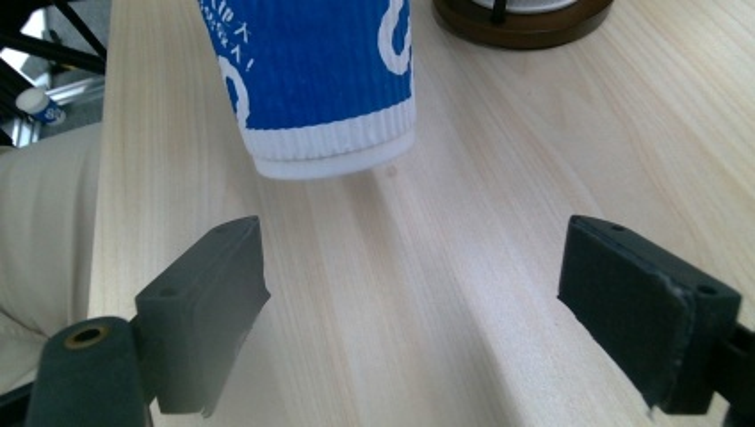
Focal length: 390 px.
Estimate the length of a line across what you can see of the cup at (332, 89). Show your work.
Actual size ≈ 5.2 cm
Edge pixels: (228, 89), (412, 89)
Size in pixels = 412 - 228 = 184 px
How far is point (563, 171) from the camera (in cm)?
18.0
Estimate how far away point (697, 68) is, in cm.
19.9
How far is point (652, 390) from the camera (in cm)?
7.0
